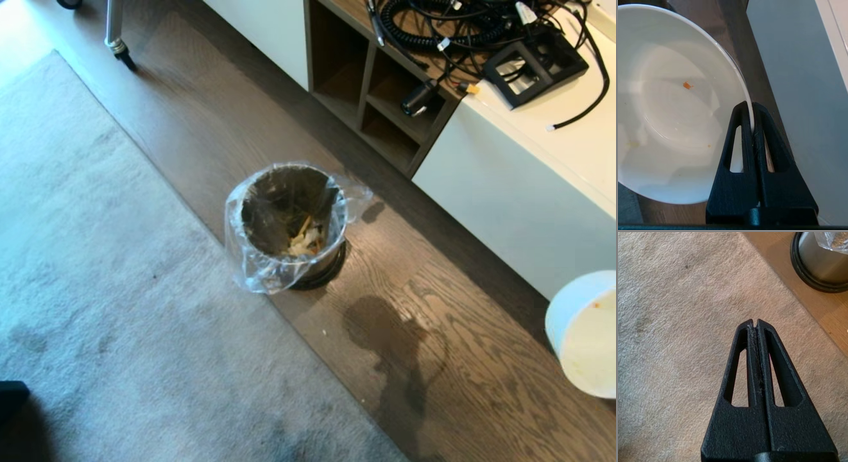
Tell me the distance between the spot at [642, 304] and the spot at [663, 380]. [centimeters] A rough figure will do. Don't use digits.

twenty-one centimetres

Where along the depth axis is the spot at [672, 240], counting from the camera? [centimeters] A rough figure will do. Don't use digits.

seventy-one centimetres

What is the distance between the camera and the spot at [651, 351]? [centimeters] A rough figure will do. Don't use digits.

sixty-seven centimetres

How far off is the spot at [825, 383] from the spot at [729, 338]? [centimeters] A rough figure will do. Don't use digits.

twenty-eight centimetres

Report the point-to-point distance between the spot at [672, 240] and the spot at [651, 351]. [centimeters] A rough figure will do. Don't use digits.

thirty-two centimetres

